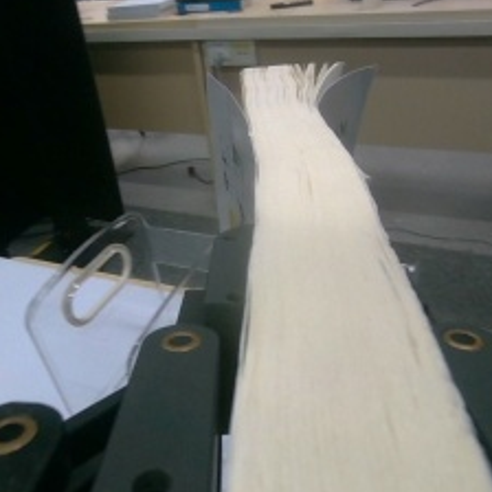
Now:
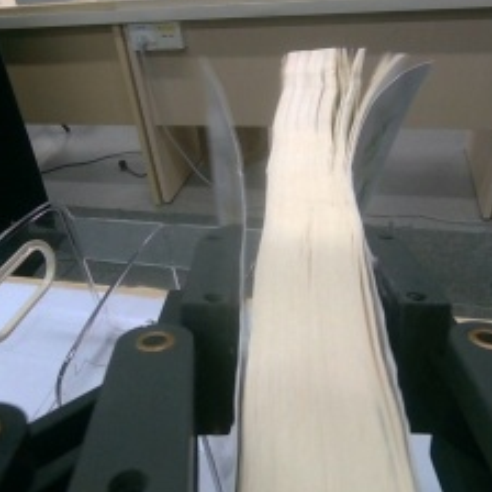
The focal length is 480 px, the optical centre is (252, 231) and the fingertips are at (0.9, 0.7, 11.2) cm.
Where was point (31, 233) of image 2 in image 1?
[116, 238]
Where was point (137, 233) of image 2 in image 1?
[200, 240]
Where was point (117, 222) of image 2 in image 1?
[182, 228]
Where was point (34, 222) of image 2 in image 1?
[117, 228]
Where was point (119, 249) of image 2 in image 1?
[184, 255]
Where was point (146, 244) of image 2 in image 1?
[207, 253]
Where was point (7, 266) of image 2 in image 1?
[94, 264]
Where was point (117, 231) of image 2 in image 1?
[182, 236]
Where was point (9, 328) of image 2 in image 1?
[92, 314]
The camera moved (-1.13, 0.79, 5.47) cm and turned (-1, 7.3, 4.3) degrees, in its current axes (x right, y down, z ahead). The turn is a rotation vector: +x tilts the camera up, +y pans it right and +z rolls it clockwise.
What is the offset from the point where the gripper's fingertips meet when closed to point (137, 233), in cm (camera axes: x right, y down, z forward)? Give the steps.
In image 1: (200, 240)
Lens distortion: small
With the camera's turn undone = (200, 240) rotated by (1, -7.3, -4.3) degrees = (138, 238)
Parallax in y = 238 - 233 = 5 px, too small to triangulate
Depth ≈ 35.0 cm
Right of the camera = (x - centre x) · depth / focal length = (137 - 252) · 35.0 / 480 = -8.4 cm
Down from the camera = (y - centre y) · depth / focal length = (233 - 231) · 35.0 / 480 = 0.1 cm
Offset = (right, down, depth) - fingertips = (-8.4, 0.1, 35.0) - (0.9, 0.7, 11.2) = (-9.3, -0.6, 23.8) cm
Would closing now pinch that exact spot? no
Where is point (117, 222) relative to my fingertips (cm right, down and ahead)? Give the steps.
In image 1: (182, 228)
Lens distortion: small
With the camera's turn undone = (182, 228) rotated by (1, -7.3, -4.3) degrees = (118, 227)
Parallax in y = 227 - 222 = 5 px, too small to triangulate
Depth ≈ 35.3 cm
Right of the camera = (x - centre x) · depth / focal length = (117 - 252) · 35.3 / 480 = -9.9 cm
Down from the camera = (y - centre y) · depth / focal length = (222 - 231) · 35.3 / 480 = -0.7 cm
Offset = (right, down, depth) - fingertips = (-9.9, -0.7, 35.3) - (0.9, 0.7, 11.2) = (-10.8, -1.4, 24.1) cm
Would closing now pinch that exact spot? no
